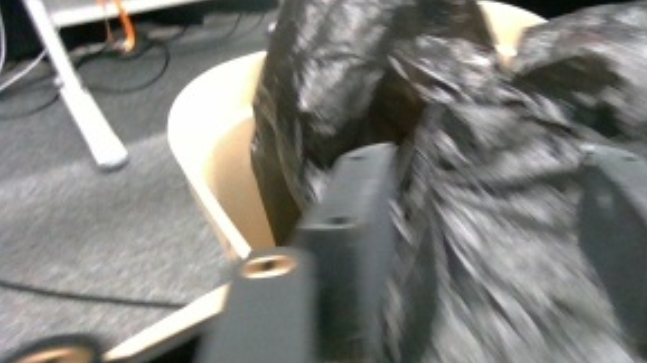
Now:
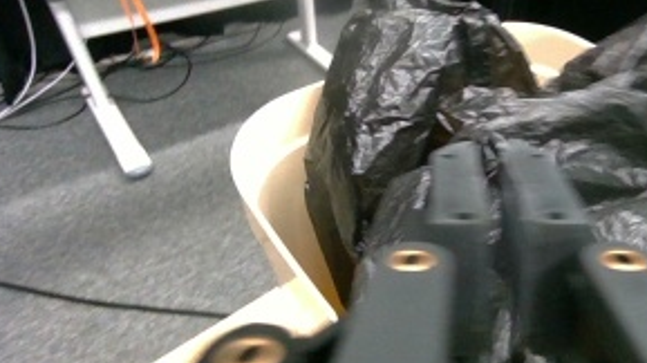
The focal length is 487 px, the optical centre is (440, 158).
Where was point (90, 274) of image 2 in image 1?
[62, 267]
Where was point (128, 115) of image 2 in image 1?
[103, 106]
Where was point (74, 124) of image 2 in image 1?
[46, 114]
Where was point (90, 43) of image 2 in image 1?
[63, 32]
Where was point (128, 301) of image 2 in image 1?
[101, 294]
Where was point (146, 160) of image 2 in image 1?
[122, 151]
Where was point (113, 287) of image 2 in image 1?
[85, 280]
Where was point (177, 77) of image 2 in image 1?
[155, 67]
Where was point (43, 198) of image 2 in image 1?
[13, 189]
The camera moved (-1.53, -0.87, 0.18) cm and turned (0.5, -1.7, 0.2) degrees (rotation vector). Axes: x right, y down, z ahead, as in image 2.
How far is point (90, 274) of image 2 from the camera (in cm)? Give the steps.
In image 1: (62, 267)
Lens distortion: small
With the camera's turn undone = (62, 267) rotated by (-0.5, 1.7, -0.2) degrees = (84, 270)
Disparity in x = 84 - 90 = -6 px, too small to triangulate
Depth ≈ 111.9 cm
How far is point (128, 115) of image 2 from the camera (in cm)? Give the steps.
In image 1: (103, 106)
Lens distortion: small
With the camera's turn undone = (103, 106) rotated by (-0.5, 1.7, -0.2) degrees = (124, 112)
Disparity in x = 124 - 128 = -4 px, too small to triangulate
Depth ≈ 154.5 cm
